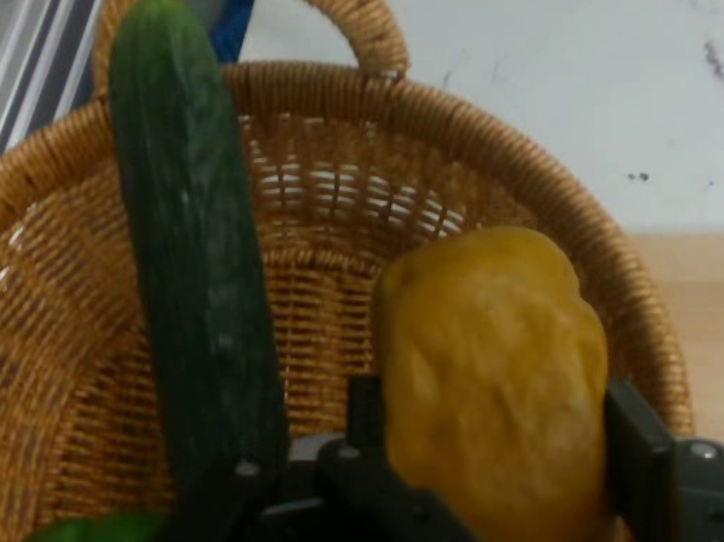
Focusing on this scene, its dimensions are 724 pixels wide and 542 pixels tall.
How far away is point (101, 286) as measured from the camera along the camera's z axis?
311 mm

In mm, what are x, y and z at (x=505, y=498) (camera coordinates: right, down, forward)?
(24, 39, 147)

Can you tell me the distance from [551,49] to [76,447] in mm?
262

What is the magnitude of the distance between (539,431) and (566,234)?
0.383 ft

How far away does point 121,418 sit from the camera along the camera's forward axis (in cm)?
31.0

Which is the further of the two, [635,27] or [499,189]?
[635,27]

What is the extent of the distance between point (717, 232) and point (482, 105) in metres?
0.112

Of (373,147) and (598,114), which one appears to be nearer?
(373,147)

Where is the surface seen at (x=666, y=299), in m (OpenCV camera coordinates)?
(0.112, 0.010, 0.320)

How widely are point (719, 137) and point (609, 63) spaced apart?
0.057 m

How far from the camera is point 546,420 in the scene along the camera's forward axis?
150 millimetres

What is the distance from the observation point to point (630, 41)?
38.6 centimetres

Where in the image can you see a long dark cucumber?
(197, 292)

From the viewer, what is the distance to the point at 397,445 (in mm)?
153

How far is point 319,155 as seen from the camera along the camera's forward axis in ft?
1.010

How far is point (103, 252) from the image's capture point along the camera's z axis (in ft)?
1.012

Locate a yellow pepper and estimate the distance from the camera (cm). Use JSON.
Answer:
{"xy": [494, 377], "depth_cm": 15.2}

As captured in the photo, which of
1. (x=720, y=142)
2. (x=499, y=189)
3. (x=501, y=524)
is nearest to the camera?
(x=501, y=524)

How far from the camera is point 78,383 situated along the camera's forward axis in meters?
0.310
